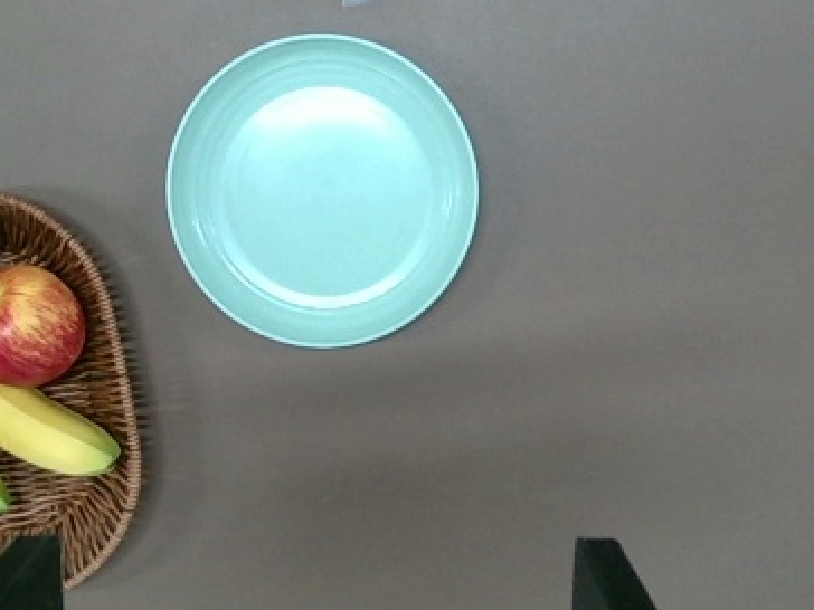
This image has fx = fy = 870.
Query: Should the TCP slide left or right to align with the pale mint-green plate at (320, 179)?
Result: left
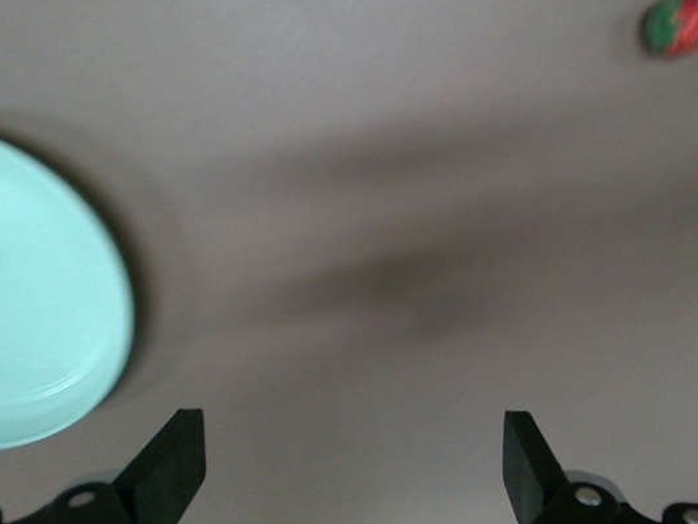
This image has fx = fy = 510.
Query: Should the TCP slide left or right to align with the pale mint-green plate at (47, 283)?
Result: left
